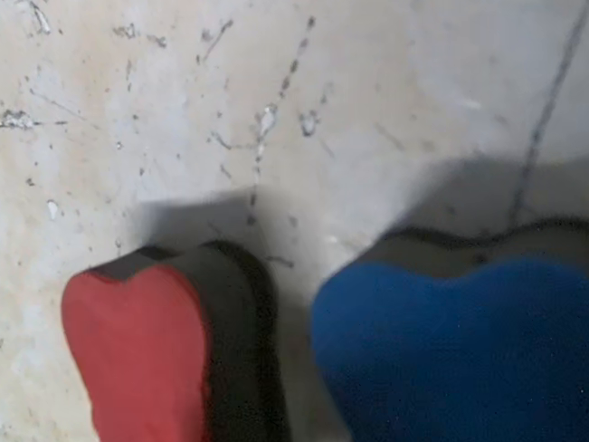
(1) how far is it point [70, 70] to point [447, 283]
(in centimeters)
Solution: ~9.0 centimeters
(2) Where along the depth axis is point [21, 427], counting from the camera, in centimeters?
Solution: It's 16.9 centimeters away.
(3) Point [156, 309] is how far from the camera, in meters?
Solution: 0.098 meters.
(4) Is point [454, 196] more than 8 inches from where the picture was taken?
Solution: No
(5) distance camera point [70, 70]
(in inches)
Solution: The camera is 4.8 inches from point [70, 70].
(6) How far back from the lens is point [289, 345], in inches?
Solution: About 4.4 inches from the camera.
